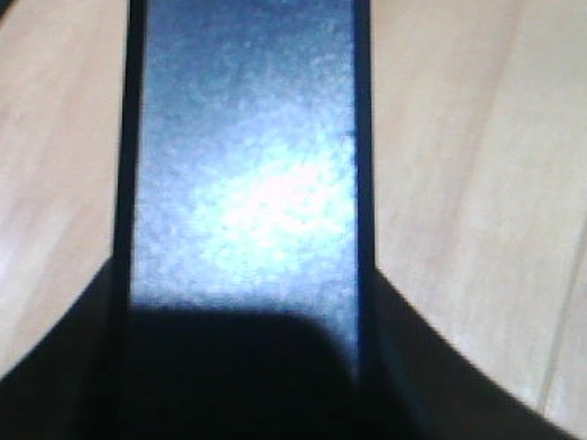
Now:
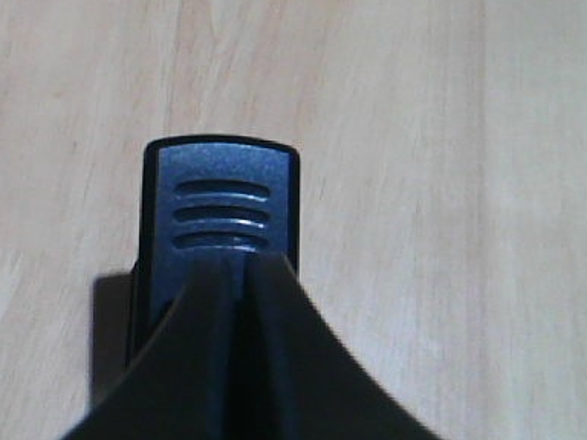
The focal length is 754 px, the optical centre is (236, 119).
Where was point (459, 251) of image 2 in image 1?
[421, 256]
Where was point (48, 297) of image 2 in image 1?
[88, 236]
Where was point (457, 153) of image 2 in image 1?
[444, 172]
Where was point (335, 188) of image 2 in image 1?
hidden
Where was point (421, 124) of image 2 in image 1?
[418, 142]
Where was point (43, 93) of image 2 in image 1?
[113, 77]
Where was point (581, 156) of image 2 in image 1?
[561, 191]
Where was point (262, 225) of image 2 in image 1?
moved
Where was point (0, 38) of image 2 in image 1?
[89, 28]
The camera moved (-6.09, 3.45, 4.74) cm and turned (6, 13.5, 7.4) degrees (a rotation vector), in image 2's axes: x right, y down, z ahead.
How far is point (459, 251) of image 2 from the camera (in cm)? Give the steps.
In image 1: (421, 256)
Lens distortion: small
Without the rotation = (421, 256) rotated by (-6, -13.5, -7.4) degrees = (263, 320)
Parallax in x = 263 - 459 = -196 px
Pixels from centre = 263 - 236 = 27 px
Depth = (focal length * move right - pixels from centre * move ahead) / parallax = (754 * (-6.09) - 27 * 4.74) / (-196) = (-4591.86 - 127.98) / (-196) = -4719.84 / (-196) = 24.1 cm
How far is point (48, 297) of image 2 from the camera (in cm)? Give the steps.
In image 1: (88, 236)
Lens distortion: small
Without the rotation = (88, 236) rotated by (-6, -13.5, -7.4) degrees = (-91, 364)
Parallax in x = -91 - 48 = -139 px
Pixels from centre = -91 - 236 = -327 px
Depth = (focal length * move right - pixels from centre * move ahead) / parallax = (754 * (-6.09) - (-327) * 4.74) / (-139) = (-4591.86 - (-1549.98)) / (-139) = -3041.88 / (-139) = 21.9 cm
